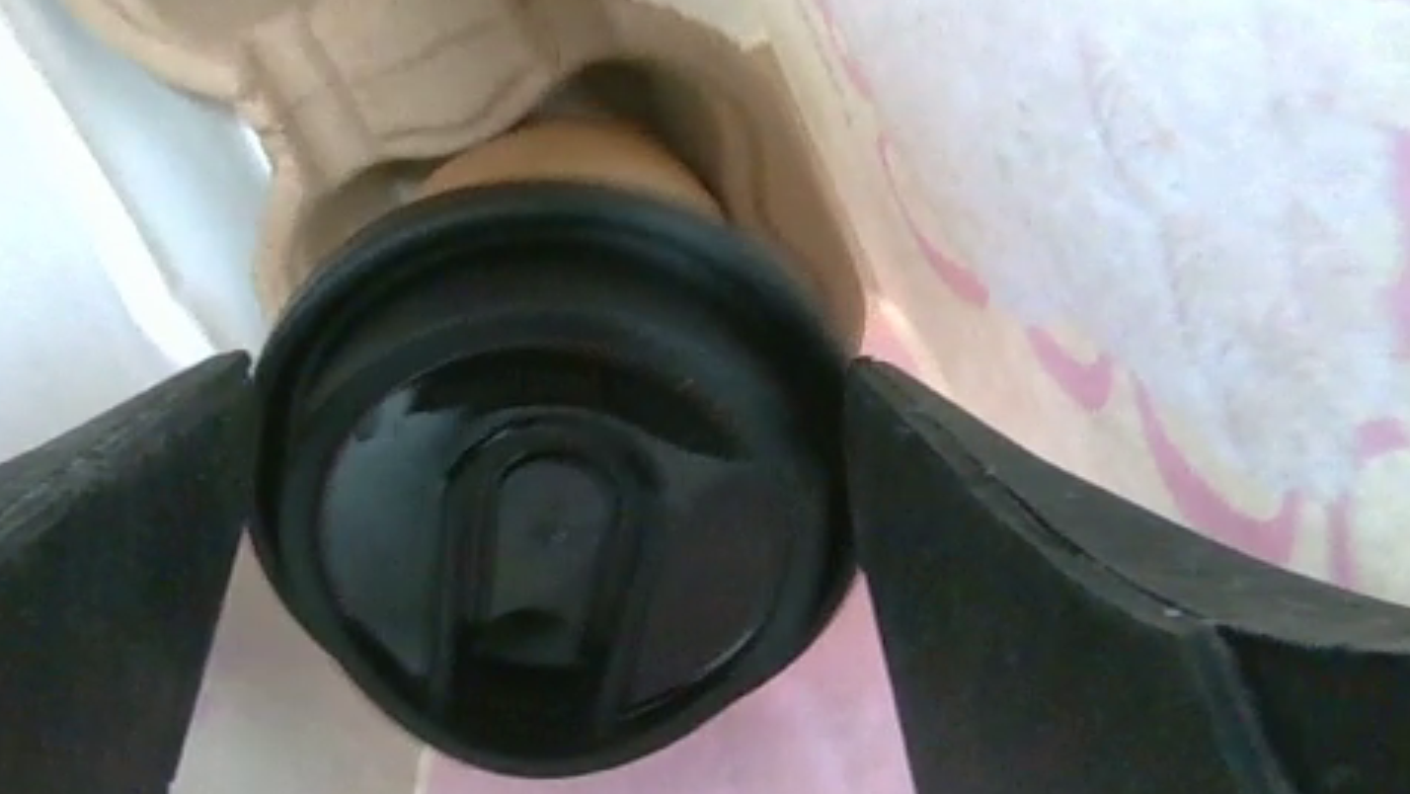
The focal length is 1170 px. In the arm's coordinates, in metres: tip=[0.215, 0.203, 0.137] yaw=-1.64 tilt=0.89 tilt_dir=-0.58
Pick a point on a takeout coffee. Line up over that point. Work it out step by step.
Takeout coffee: pixel (549, 516)
Where the gripper would land: (543, 386)
Error right in the image ≈ -0.004 m
Error up in the image ≈ -0.013 m
Image right, in the arm's axes = (cos(yaw), sin(yaw)) = (cos(-1.64), sin(-1.64)) = (-0.069, -0.998)
Image up, in the arm's axes = (-sin(yaw), cos(yaw)) = (0.998, -0.069)
Move = error right × image right + error up × image up = -0.004 × (-0.069, -0.998) + (-0.013) × (0.998, -0.069) = (-0.013, 0.005) m
New position = tip + move = (0.215, 0.203) + (-0.013, 0.005) = (0.202, 0.208) m
Length of the move = √((-0.013)² + 0.005²) = 0.014 m
Lined up before the move (within 0.02 m)? 0.014 < 0.02, so yes
